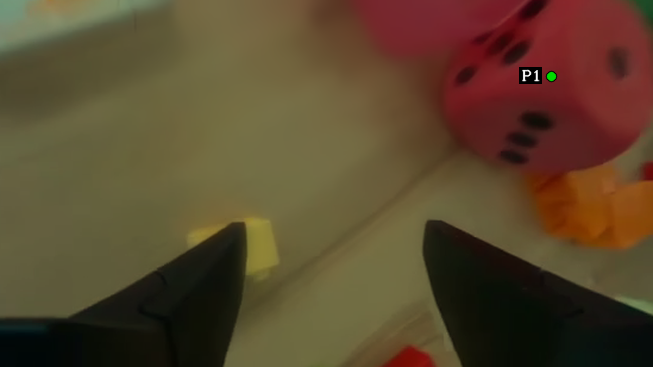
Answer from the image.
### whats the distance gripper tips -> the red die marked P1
14.4 centimeters

